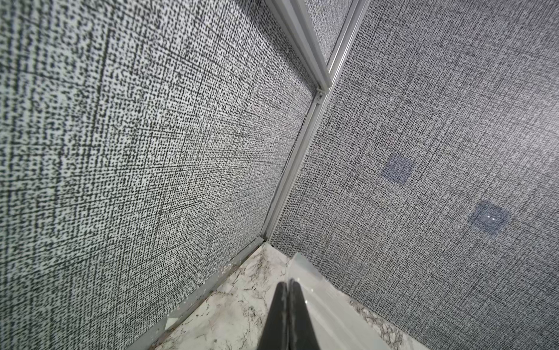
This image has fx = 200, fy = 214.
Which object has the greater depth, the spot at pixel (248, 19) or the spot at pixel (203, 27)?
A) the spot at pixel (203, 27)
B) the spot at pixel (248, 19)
B
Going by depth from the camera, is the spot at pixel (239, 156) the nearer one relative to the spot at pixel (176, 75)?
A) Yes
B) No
B
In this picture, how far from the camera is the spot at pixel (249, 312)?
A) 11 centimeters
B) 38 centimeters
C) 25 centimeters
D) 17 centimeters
B
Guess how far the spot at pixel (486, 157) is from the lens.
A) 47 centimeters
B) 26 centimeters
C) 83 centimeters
A
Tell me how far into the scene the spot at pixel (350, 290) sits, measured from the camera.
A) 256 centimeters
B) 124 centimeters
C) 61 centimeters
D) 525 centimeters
C
